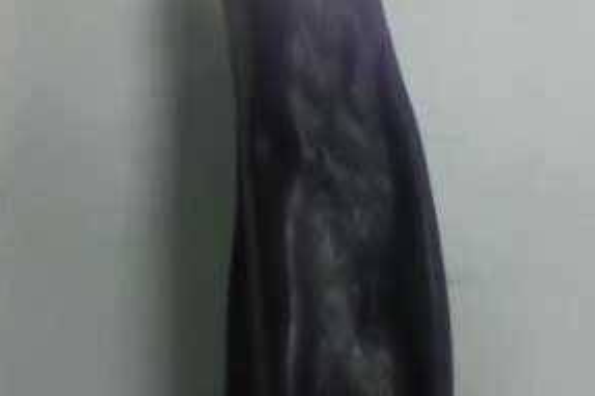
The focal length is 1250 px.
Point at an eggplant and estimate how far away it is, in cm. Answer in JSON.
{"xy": [338, 351], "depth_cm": 16.4}
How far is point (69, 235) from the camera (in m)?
0.235
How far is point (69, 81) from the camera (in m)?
0.239
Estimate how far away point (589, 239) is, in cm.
24.1
